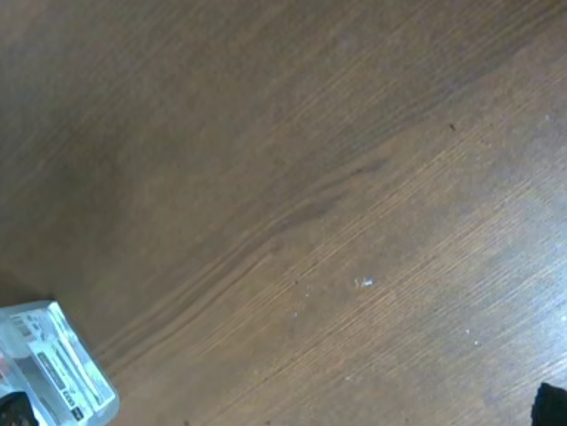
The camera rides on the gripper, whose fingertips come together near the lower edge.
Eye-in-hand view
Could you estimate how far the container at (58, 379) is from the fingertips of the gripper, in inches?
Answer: About 11.6 inches
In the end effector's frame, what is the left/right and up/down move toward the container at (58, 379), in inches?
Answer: 5.9 inches left; 6.3 inches down
